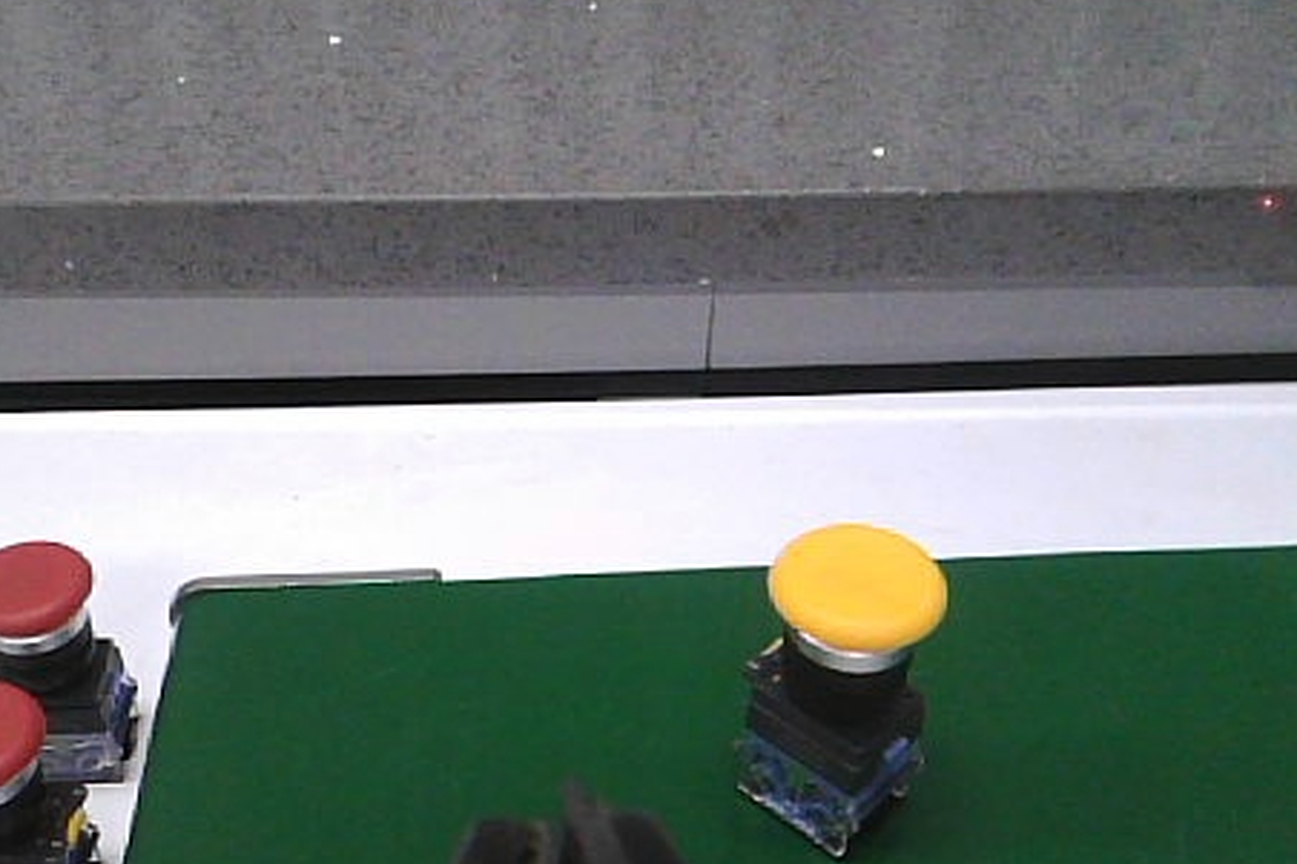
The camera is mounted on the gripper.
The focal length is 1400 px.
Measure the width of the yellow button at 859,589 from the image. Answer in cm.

3.7 cm wide.

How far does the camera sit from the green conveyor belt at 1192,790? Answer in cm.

Maybe 35.6 cm.

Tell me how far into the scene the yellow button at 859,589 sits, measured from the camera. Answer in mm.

The camera is 303 mm from the yellow button at 859,589.

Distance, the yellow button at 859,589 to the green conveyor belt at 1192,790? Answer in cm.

Approximately 11.9 cm.

